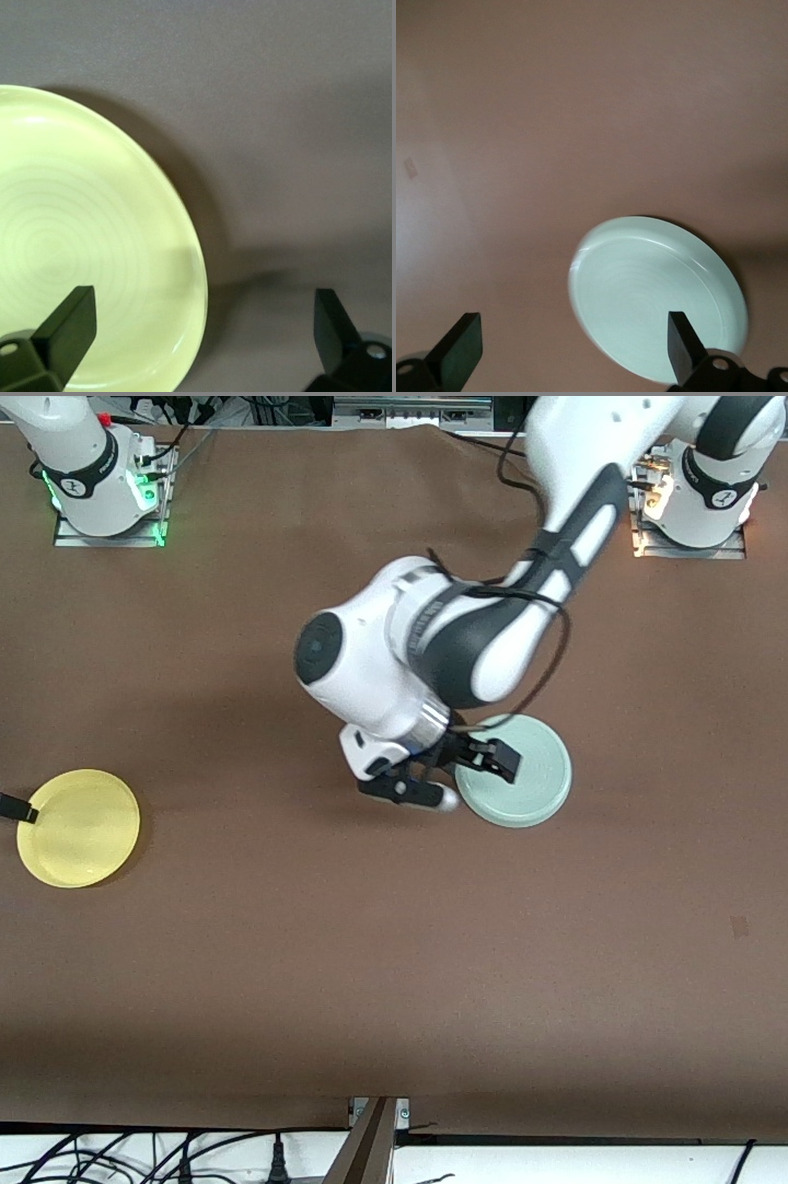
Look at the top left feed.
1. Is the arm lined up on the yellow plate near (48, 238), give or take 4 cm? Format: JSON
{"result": false}
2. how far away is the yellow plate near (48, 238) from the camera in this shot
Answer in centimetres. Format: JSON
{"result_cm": 19.5}
